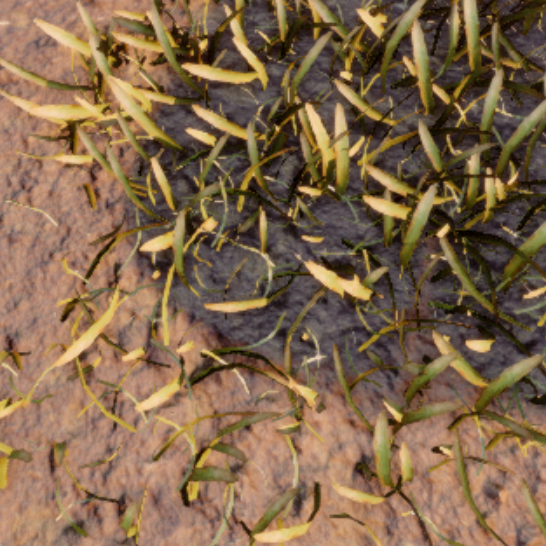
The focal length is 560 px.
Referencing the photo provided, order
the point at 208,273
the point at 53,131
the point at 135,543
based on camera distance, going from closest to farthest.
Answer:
the point at 135,543 → the point at 208,273 → the point at 53,131

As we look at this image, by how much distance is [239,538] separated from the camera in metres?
3.14

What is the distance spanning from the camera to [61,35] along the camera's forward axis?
11.7ft

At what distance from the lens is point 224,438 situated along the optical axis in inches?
130

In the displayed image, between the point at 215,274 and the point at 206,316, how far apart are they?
278mm

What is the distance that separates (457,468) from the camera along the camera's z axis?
3.13 metres

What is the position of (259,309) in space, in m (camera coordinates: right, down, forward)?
(-0.11, 0.19, 3.58)

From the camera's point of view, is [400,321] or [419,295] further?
[419,295]

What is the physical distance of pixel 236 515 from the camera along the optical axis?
3174 mm

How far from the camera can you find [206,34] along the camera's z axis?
4.34 metres

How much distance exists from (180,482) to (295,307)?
116 cm

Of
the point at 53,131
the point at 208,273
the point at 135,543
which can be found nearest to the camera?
the point at 135,543

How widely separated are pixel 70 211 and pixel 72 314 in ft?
2.42

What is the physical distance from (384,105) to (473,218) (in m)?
1.10

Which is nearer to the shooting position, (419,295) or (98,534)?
(98,534)

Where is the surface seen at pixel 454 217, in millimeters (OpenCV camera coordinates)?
(1189, -415, 3921)

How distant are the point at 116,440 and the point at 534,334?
2.50 metres

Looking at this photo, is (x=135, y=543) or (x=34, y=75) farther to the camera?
(x=34, y=75)

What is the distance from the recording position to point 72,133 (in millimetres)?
3603

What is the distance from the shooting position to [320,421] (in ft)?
11.1

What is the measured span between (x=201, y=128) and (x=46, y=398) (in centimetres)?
211

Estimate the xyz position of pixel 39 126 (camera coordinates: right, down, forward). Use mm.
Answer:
(-1802, -1124, 3974)

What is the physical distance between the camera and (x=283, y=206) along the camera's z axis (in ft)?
12.7
